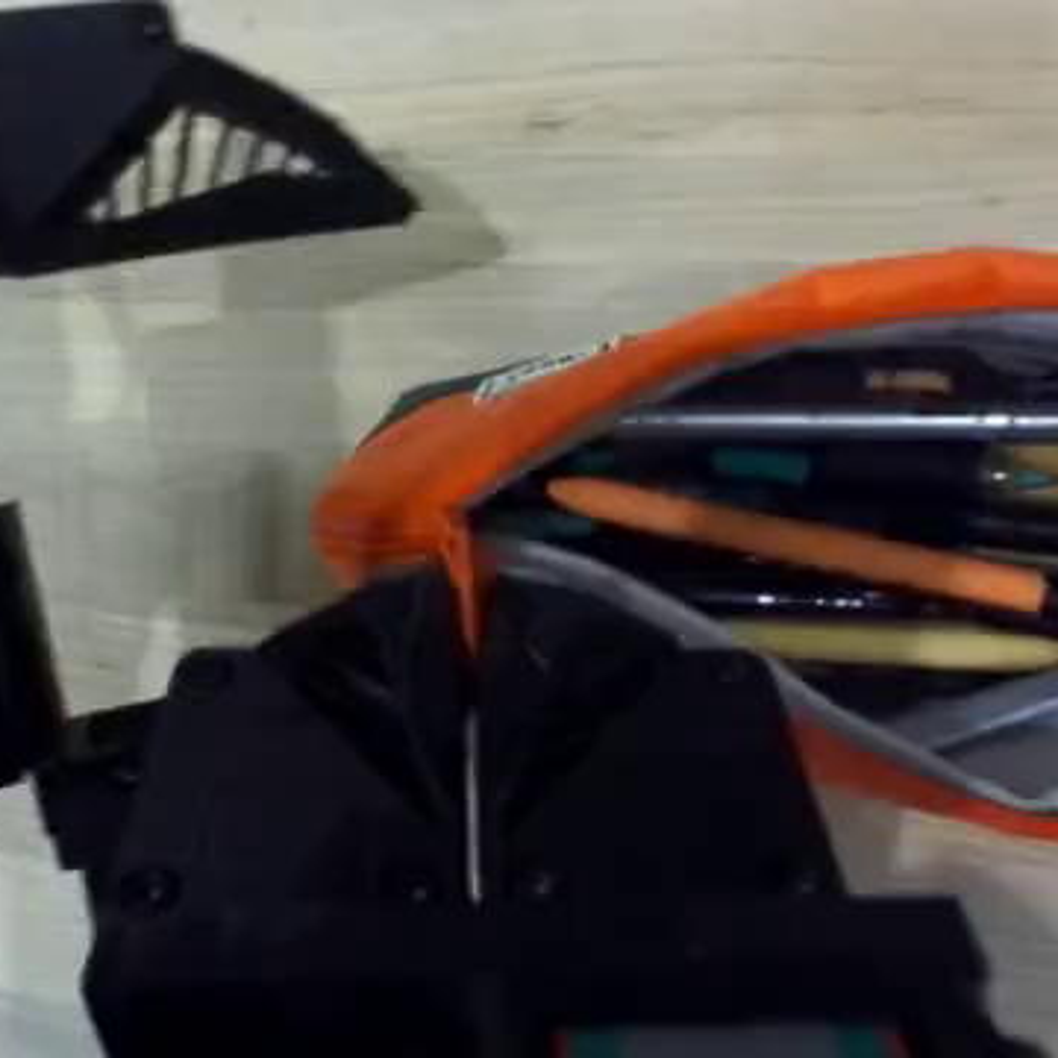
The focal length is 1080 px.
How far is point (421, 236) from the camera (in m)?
0.319
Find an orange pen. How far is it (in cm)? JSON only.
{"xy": [803, 545], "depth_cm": 24.8}
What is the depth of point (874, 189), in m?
0.287
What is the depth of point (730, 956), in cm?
9.7
